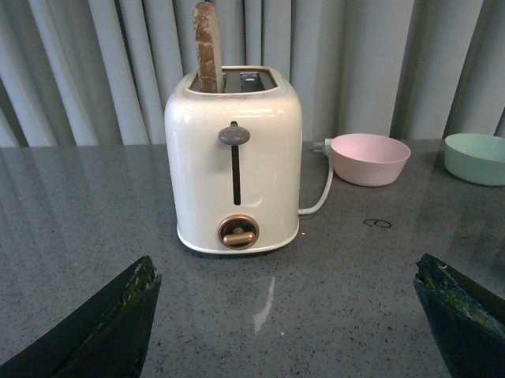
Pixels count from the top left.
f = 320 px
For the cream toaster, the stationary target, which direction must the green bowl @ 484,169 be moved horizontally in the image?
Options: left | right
left
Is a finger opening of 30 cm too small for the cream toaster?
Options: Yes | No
No
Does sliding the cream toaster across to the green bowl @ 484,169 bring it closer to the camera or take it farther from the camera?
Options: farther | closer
farther
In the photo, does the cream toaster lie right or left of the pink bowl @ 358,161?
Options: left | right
left
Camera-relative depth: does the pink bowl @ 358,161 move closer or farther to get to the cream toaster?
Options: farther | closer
closer
